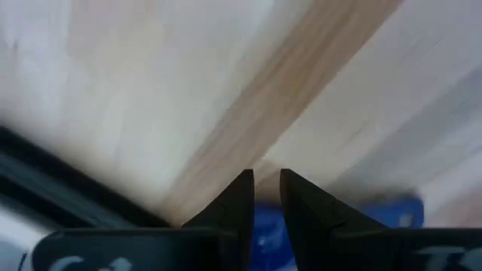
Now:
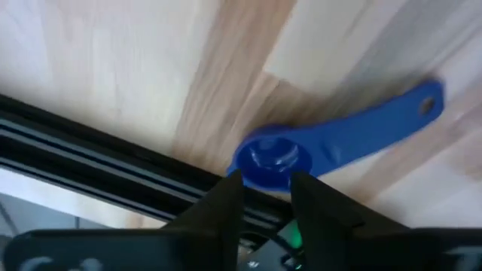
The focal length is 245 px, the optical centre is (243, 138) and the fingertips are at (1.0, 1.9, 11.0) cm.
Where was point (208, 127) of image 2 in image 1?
[199, 195]
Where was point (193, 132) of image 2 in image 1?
[184, 197]
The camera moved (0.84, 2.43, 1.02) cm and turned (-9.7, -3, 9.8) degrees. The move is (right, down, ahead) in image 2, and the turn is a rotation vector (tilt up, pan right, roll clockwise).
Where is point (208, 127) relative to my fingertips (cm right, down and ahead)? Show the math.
Match in image 1: (199, 195)
Lens distortion: small
Without the rotation = (199, 195) rotated by (9.7, 3, -9.8) degrees = (220, 158)
Parallax in y = 158 - 127 = 31 px
Pixels from centre = 158 - 138 = 20 px
Depth = (focal length * move down - pixels from centre * move ahead) / parallax = (245 * 2.43 - 20 * 1.02) / 31 = (595.35 - 20.4) / 31 = 574.95 / 31 = 18.5 cm
Right of the camera = (x - centre x) * depth / focal length = (208 - 243) * 18.5 / 245 = -2.6 cm
Down from the camera = (y - centre y) * depth / focal length = (127 - 138) * 18.5 / 245 = -0.8 cm
From the fingertips = (right, down, depth) - fingertips = (-2.6, -0.8, 18.5) - (1.0, 1.9, 11.0) = (-3.6, -2.7, 7.5) cm
Would the fingertips close on that exact spot? no
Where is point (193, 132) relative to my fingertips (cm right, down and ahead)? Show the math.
Match in image 1: (184, 197)
Lens distortion: small
Without the rotation = (184, 197) rotated by (9.7, 3, -9.8) degrees = (206, 162)
Parallax in y = 162 - 132 = 30 px
Pixels from centre = 162 - 138 = 24 px
Depth = (focal length * move down - pixels from centre * move ahead) / parallax = (245 * 2.43 - 24 * 1.02) / 30 = (595.35 - 24.48) / 30 = 570.87 / 30 = 19.0 cm
Right of the camera = (x - centre x) * depth / focal length = (193 - 243) * 19.0 / 245 = -3.9 cm
Down from the camera = (y - centre y) * depth / focal length = (132 - 138) * 19.0 / 245 = -0.5 cm
From the fingertips = (right, down, depth) - fingertips = (-3.9, -0.5, 19.0) - (1.0, 1.9, 11.0) = (-4.9, -2.4, 8.0) cm
Would the fingertips close on that exact spot? no
